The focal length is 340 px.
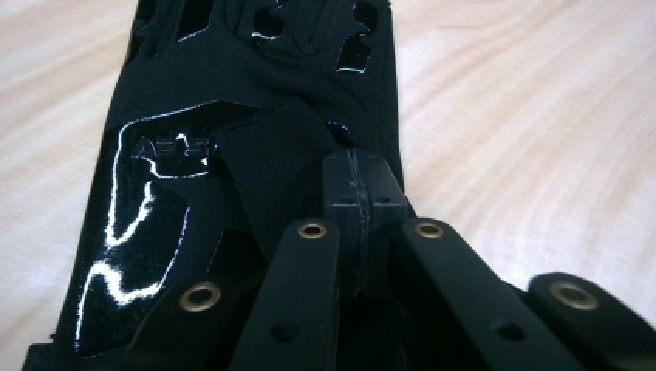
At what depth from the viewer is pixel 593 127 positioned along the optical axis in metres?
0.130

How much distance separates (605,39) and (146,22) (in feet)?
0.624

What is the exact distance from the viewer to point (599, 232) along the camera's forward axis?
0.115 metres

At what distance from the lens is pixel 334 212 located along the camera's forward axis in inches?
3.27

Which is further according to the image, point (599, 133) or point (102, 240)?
point (599, 133)

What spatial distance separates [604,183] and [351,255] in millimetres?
104

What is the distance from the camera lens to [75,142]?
11.7cm

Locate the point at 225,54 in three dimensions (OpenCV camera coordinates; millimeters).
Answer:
(-36, -46, 118)

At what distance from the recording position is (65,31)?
13.2 cm

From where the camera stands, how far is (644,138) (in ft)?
0.425

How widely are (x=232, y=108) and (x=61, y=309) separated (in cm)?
7.6

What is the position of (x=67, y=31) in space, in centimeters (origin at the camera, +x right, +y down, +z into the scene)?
(-10.3, -6.1, 13.2)

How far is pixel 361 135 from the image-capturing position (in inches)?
4.31

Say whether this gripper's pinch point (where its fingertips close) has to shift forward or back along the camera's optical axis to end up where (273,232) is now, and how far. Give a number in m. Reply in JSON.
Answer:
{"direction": "back", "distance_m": 0.019}

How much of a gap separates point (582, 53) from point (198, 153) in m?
0.161

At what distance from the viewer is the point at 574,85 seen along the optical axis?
0.136 m

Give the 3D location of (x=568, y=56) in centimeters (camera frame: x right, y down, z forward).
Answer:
(10.3, -5.5, 14.1)

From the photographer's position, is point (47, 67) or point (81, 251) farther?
point (47, 67)

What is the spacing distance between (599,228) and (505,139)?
0.143ft

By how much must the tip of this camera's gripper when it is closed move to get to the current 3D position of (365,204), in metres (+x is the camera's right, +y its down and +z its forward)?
(-0.001, -0.002, -0.029)

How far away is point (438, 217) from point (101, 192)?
0.103 meters

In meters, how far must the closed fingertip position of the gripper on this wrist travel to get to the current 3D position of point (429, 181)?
0.028

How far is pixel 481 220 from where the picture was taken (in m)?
0.115

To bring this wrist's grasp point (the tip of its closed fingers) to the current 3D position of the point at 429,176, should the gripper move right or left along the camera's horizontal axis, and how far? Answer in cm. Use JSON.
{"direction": "right", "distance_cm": 2.6}
